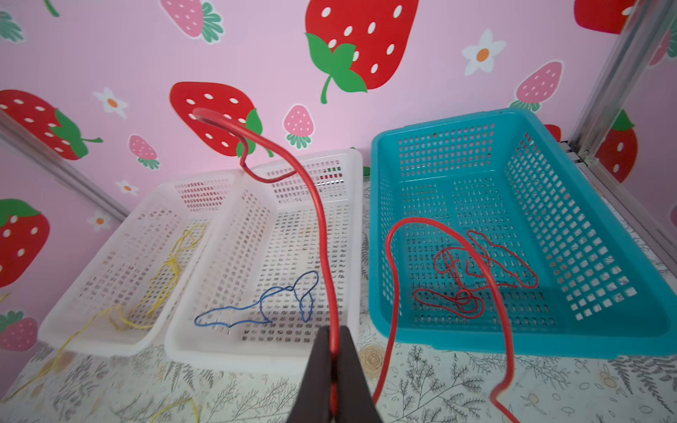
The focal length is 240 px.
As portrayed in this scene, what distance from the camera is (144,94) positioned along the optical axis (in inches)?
19.10

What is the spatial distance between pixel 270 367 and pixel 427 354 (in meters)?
0.20

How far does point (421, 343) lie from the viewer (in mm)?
233

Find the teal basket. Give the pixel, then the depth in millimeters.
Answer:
(549, 340), 206 millimeters

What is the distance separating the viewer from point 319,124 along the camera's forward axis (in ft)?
1.65

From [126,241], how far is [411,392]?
610mm

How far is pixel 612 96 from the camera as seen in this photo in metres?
0.39

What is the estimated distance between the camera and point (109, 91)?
48.7cm

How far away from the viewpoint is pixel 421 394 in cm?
28.9

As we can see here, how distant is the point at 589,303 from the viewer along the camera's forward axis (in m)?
0.26

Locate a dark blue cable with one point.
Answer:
(257, 307)

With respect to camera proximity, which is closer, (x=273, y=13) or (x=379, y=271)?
(x=379, y=271)

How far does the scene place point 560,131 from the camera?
468mm

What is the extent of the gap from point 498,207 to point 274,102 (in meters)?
0.46

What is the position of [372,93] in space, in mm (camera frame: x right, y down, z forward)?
(71, -198, 446)

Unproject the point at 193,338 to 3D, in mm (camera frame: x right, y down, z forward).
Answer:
(-196, 173, 330)

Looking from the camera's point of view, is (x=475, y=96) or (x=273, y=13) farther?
(x=475, y=96)

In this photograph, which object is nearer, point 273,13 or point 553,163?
point 553,163

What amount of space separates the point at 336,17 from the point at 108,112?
528mm
